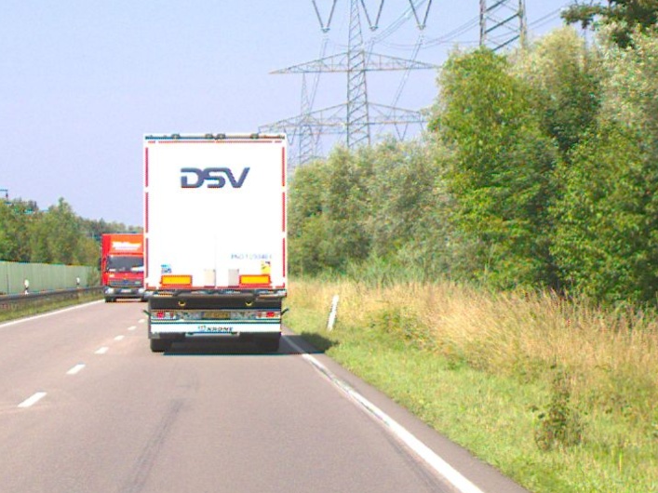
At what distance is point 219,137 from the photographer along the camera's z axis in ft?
184

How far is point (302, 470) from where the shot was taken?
2405cm

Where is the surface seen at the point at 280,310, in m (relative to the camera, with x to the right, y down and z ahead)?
(-0.85, 1.12, 56.42)

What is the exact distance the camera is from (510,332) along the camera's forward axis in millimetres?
45349

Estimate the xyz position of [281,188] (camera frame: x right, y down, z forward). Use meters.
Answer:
(-0.84, -1.01, 56.16)

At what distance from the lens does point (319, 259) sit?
5589cm

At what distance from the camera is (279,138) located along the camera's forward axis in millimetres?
56242

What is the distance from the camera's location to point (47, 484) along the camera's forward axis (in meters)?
22.0

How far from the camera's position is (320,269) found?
183 feet

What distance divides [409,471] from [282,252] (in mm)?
32300

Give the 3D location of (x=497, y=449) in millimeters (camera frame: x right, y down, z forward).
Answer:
(1390, 1665, 26352)

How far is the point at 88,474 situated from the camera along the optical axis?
23.2 metres

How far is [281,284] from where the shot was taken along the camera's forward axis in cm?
5620
